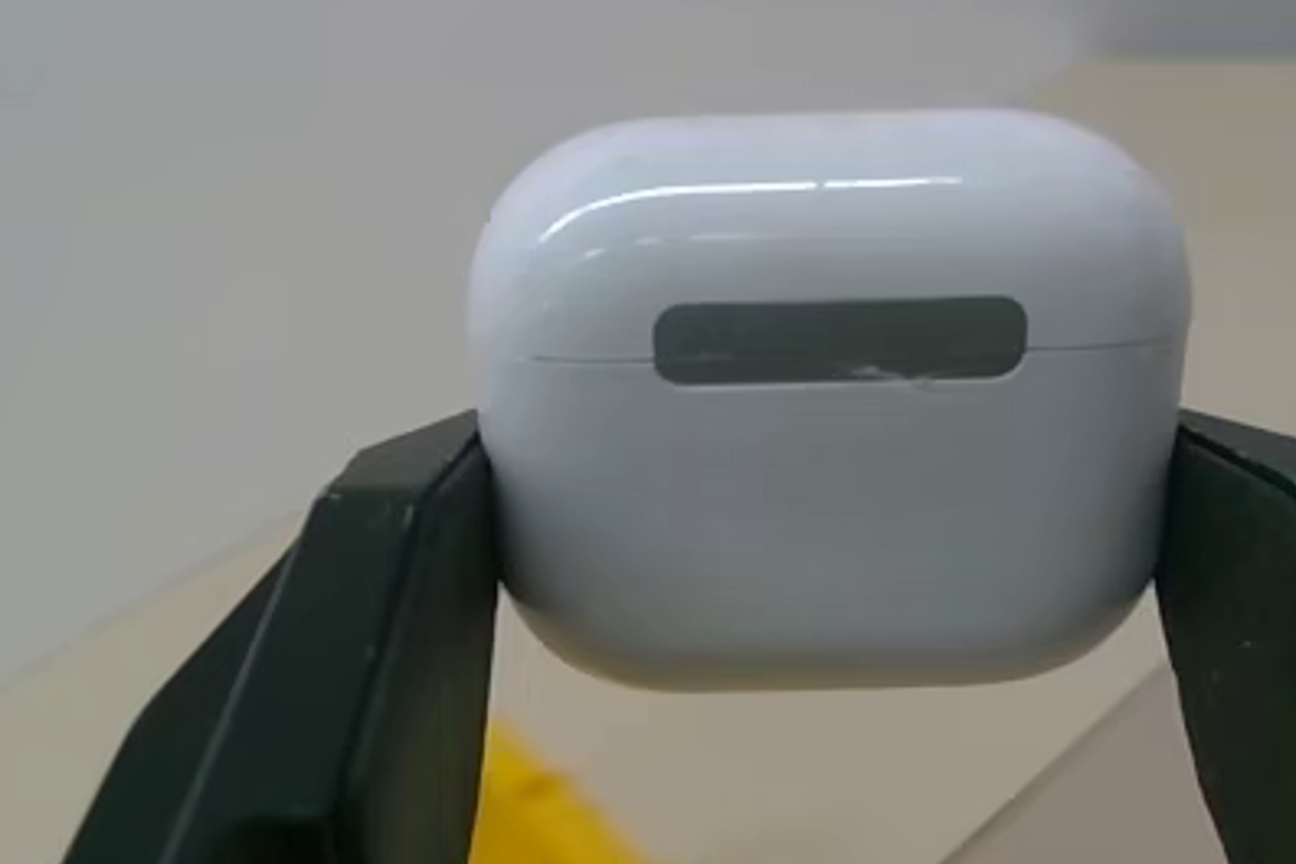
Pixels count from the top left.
true width of the white case - 48 mm
the white case camera range - 85 mm
